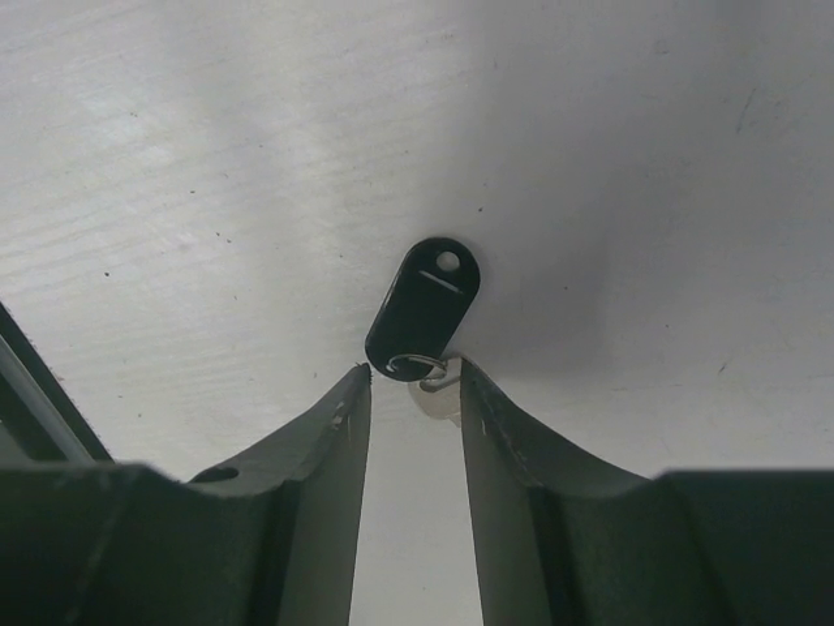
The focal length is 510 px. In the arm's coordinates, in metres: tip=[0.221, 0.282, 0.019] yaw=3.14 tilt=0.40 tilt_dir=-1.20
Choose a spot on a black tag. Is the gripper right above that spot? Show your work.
Black tag: pixel (433, 292)
Where the gripper would land: (416, 371)
Error right in the picture ~ 0.005 m
Error up in the picture ~ 0.027 m
Picture right, in the arm's axes = (cos(yaw), sin(yaw)) = (cos(3.14), sin(3.14)) = (-1.000, 0.002)
Picture up, in the arm's axes = (-sin(yaw), cos(yaw)) = (-0.002, -1.000)
Move = error right * picture right + error up * picture up = 0.005 * (-1.000, 0.002) + 0.027 * (-0.002, -1.000) = (-0.005, -0.027) m
Target = tip + move = (0.221, 0.282) + (-0.005, -0.027) = (0.216, 0.255) m
Length of the move = sqrt((-0.005)**2 + (-0.027)**2) = 0.027 m
Lined up (within 0.02 m)? 0.027 >= 0.02, so no
